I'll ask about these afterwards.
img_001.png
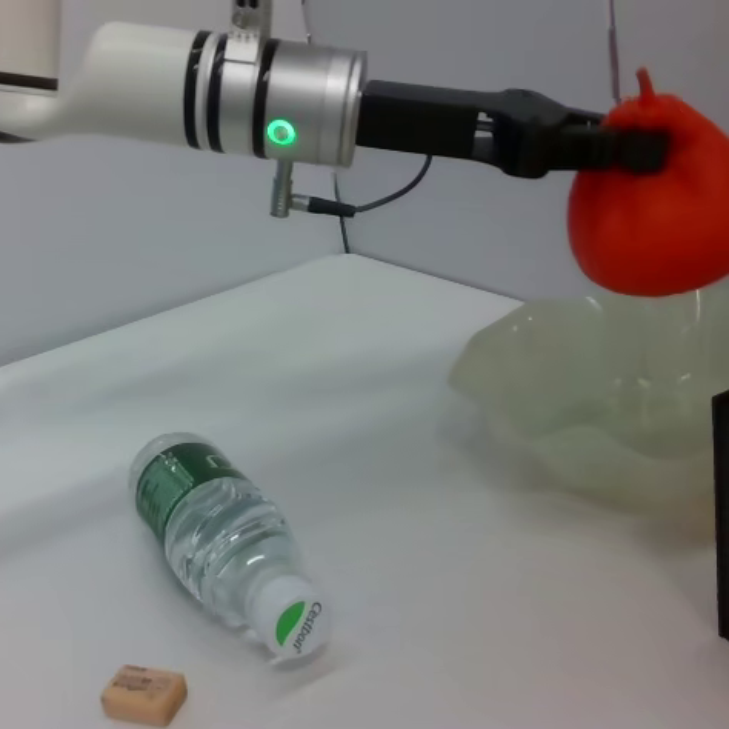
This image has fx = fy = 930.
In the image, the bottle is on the left.
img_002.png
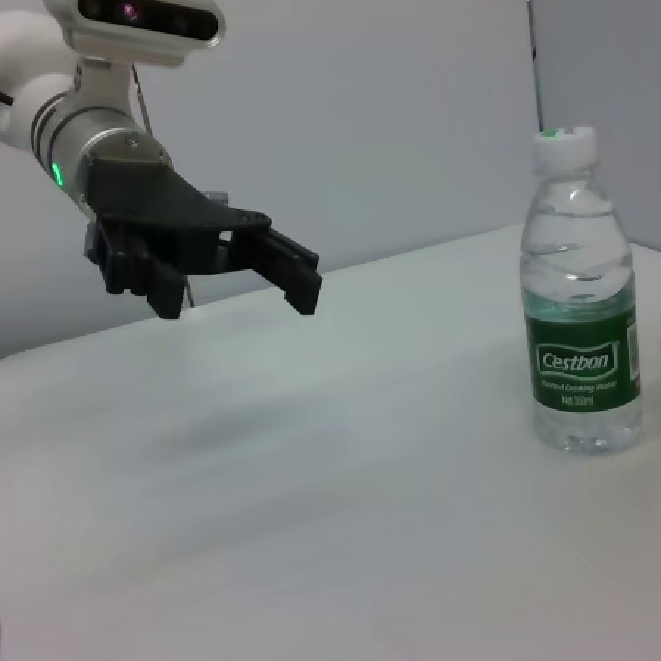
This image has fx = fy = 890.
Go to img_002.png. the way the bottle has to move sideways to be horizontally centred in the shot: left.
